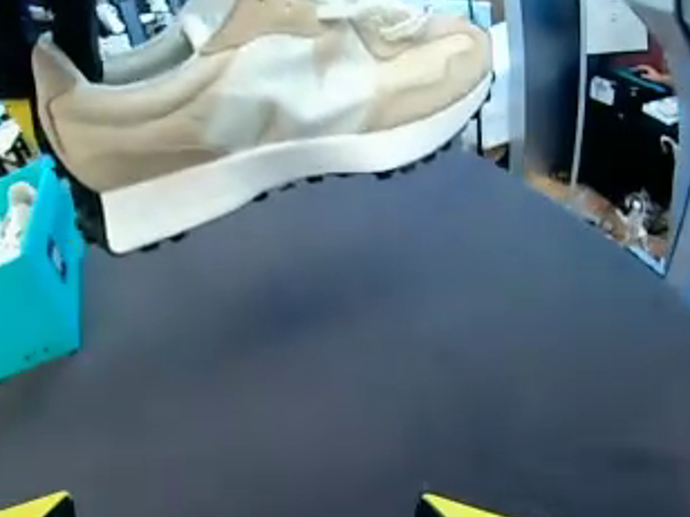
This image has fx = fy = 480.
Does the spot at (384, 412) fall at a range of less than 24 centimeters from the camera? No
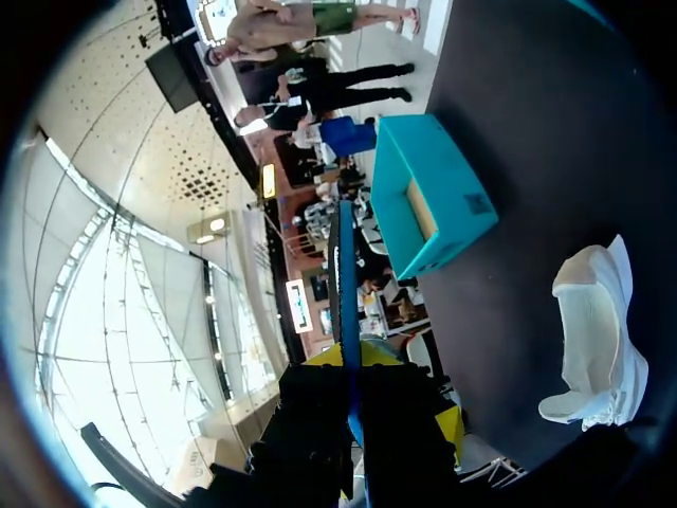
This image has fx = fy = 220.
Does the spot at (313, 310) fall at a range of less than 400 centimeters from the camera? No
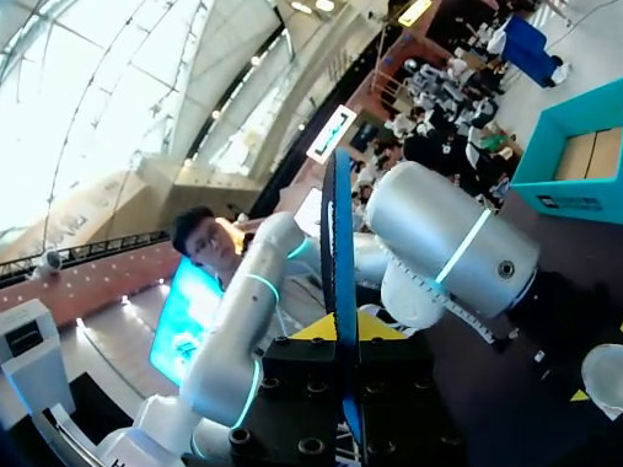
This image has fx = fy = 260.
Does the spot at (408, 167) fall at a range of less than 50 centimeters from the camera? Yes
